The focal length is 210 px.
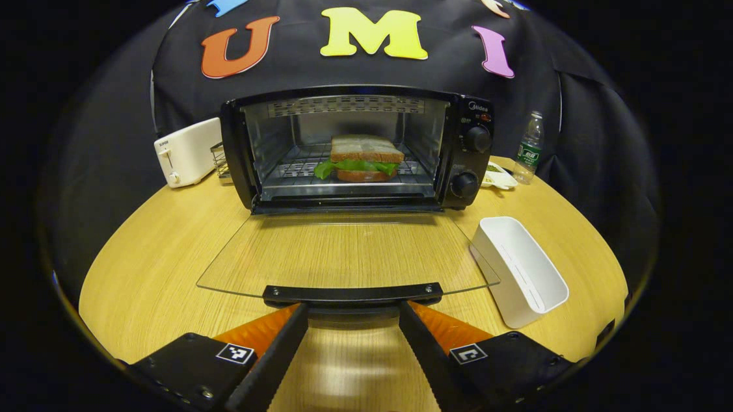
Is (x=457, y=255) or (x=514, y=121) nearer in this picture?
(x=457, y=255)

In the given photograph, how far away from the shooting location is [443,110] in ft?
0.646

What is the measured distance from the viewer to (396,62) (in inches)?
18.36

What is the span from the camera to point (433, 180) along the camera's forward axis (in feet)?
0.832

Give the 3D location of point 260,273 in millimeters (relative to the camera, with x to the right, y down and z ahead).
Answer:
(-111, 80, 187)

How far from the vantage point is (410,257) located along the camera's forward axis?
21.6 centimetres

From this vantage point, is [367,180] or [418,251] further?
[367,180]

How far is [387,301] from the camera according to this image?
0.435ft

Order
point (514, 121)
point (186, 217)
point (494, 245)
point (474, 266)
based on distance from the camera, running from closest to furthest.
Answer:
1. point (494, 245)
2. point (474, 266)
3. point (186, 217)
4. point (514, 121)

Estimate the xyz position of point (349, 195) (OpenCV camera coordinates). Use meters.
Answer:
(-0.021, -0.015, 0.262)

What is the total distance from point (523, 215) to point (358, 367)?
1.142 feet

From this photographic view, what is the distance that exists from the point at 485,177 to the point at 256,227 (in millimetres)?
418

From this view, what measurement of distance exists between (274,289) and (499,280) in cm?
19.6

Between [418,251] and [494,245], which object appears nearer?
[494,245]

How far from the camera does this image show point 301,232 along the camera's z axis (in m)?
0.247

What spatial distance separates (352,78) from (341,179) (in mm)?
432

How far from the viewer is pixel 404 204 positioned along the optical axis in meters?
0.255

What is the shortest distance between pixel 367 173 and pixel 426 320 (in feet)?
0.697

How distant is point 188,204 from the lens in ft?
0.983

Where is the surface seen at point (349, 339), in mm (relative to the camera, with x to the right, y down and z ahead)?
(-12, 122, 134)

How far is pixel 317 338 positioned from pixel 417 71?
70.5cm

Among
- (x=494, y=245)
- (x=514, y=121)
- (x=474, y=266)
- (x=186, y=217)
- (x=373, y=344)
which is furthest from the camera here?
(x=514, y=121)

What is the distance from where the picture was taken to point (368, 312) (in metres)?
0.132
